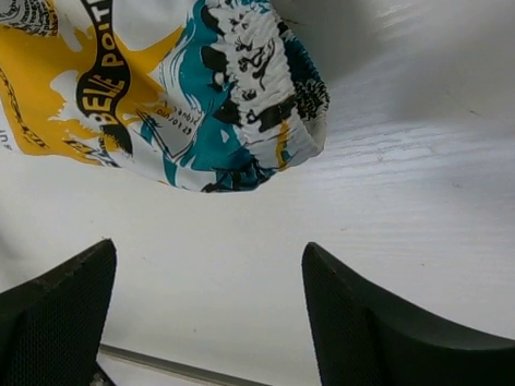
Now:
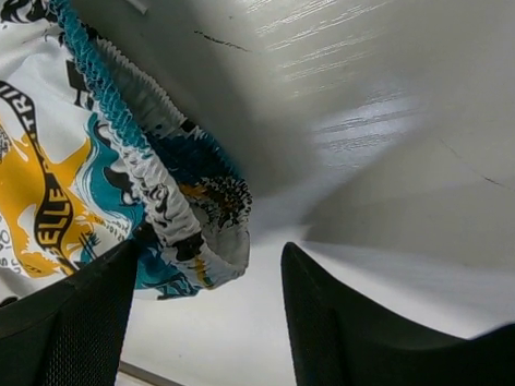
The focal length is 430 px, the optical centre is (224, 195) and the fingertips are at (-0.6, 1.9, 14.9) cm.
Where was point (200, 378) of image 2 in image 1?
[213, 354]
